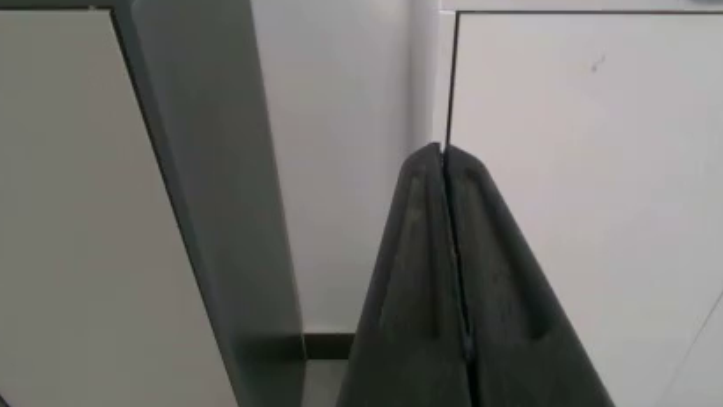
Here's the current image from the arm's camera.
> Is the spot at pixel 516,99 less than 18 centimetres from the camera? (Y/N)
N.
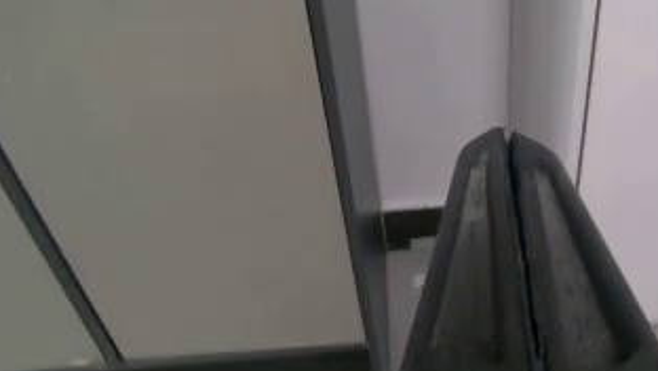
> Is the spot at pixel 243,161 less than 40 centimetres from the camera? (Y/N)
N.
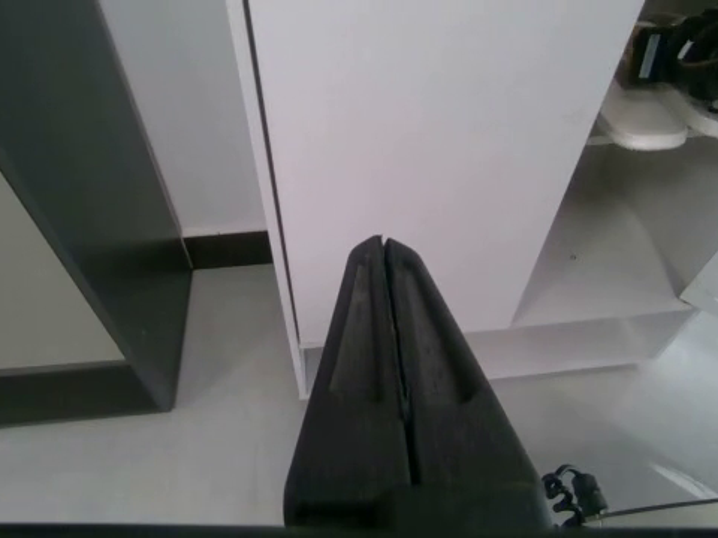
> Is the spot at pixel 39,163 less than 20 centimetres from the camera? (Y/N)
N.
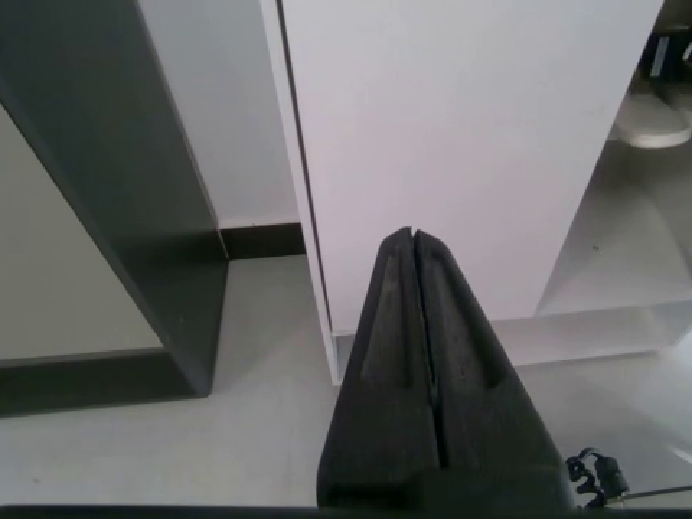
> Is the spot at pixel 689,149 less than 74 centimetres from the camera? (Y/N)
Y.
